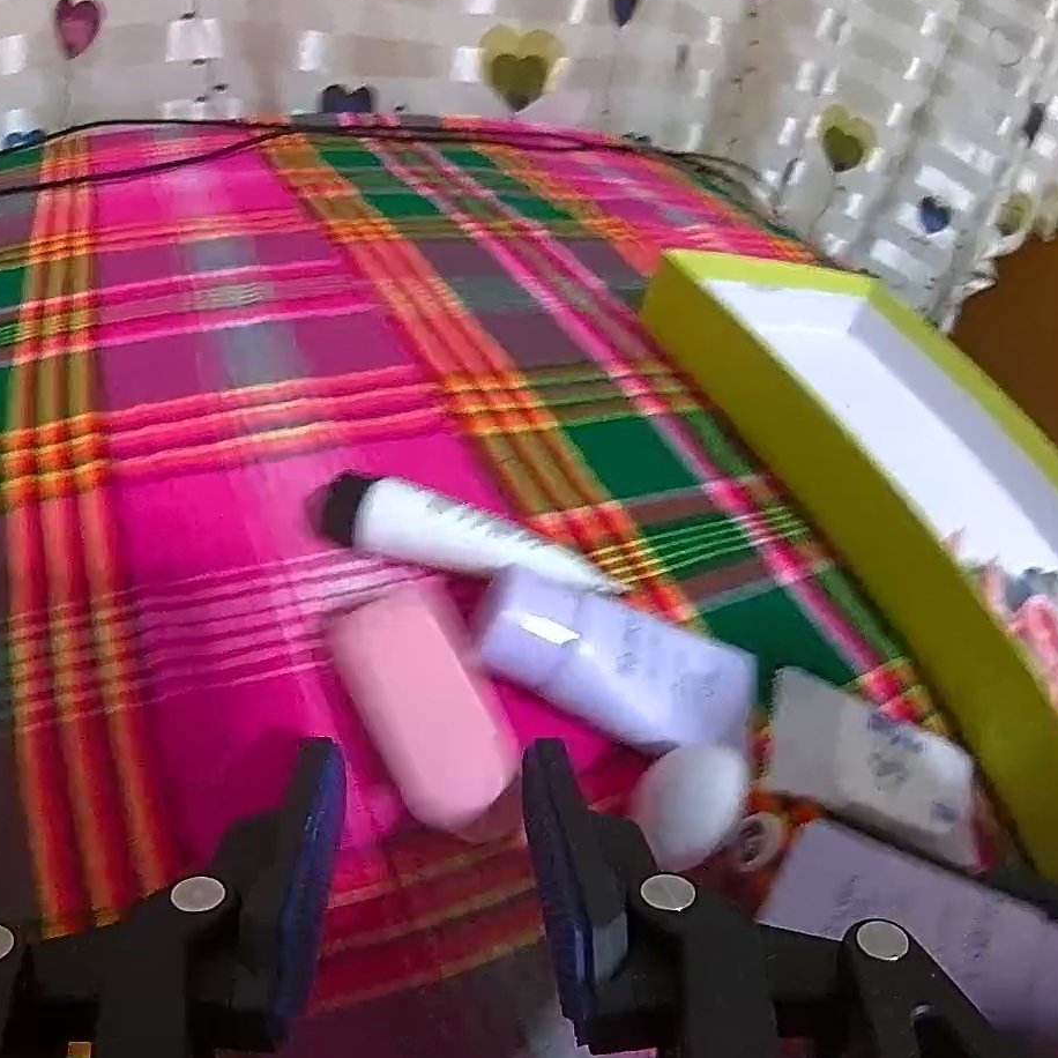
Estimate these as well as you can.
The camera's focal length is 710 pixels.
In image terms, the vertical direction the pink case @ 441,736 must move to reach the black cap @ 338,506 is up.
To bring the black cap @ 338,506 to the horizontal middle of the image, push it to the right.
